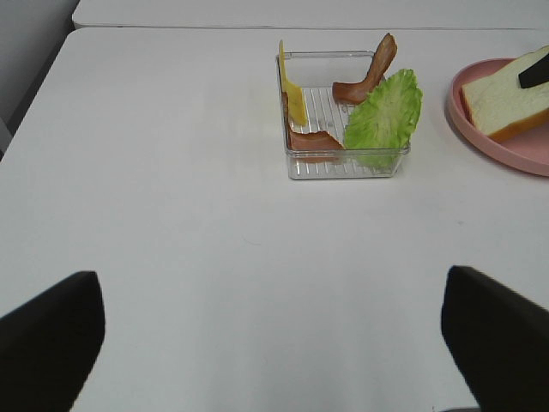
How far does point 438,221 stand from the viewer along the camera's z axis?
1.462 feet

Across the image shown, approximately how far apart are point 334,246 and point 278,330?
10.2cm

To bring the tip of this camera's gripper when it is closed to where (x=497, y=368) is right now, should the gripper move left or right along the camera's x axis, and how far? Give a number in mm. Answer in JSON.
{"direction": "right", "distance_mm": 51}

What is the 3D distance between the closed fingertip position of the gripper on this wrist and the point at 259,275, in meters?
0.280

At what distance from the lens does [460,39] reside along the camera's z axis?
2.240ft

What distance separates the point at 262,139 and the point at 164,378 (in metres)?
0.289

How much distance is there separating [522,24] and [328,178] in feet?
1.654

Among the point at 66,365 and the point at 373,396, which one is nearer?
the point at 66,365

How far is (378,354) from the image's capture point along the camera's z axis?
35.2 centimetres

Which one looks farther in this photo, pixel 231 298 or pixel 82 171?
pixel 82 171

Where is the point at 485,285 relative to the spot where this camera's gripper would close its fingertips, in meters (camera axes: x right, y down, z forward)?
(0.052, -0.008, -0.017)

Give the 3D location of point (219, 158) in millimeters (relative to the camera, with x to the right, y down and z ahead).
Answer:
(-63, -34, 496)

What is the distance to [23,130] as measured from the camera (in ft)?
1.691

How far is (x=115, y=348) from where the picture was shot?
349 millimetres

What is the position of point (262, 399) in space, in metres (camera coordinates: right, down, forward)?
(-0.008, 0.162, 0.326)

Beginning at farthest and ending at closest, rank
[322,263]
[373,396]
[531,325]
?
[322,263]
[373,396]
[531,325]

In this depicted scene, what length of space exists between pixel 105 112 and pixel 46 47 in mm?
235

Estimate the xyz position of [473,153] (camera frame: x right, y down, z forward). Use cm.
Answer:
(24.3, -4.1, 51.5)

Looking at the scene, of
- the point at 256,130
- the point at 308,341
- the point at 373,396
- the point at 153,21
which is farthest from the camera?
the point at 153,21

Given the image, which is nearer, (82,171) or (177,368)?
(177,368)

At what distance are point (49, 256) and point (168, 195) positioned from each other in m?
0.125

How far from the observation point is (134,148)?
501mm

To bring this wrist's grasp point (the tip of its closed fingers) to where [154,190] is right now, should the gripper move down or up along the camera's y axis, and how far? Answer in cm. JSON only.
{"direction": "up", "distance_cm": 2.8}

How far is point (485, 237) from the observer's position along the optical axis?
0.433m

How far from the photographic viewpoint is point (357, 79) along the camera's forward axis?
0.590 metres

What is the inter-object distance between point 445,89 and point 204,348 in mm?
470

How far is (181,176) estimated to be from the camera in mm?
476
